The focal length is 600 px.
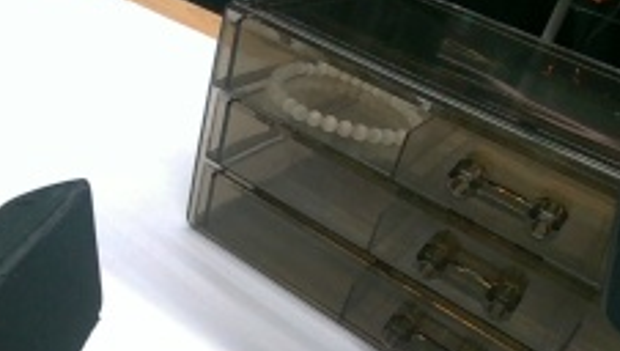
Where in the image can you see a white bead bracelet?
[344,108]

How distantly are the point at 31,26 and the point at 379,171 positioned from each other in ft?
1.021

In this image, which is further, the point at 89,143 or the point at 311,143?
the point at 89,143

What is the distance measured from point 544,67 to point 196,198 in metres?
0.176

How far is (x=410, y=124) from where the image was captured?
0.195 metres

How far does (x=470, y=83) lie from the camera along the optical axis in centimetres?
30.7

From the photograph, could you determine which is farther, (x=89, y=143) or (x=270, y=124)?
(x=89, y=143)

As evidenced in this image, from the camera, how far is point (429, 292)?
0.690ft

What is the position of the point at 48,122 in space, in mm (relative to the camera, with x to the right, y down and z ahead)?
(-137, -28, 310)

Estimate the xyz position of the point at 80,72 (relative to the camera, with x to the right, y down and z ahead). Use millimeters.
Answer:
(-142, -64, 366)

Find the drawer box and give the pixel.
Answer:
[434,168]

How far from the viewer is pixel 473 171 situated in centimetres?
18.8

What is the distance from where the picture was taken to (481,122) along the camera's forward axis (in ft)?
0.600

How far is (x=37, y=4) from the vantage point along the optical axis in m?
0.443

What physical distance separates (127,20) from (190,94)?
12.4cm

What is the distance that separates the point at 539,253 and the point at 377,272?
0.058 metres

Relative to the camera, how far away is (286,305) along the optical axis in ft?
0.788

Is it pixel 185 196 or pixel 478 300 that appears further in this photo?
pixel 185 196

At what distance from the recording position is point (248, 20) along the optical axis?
21.2 cm
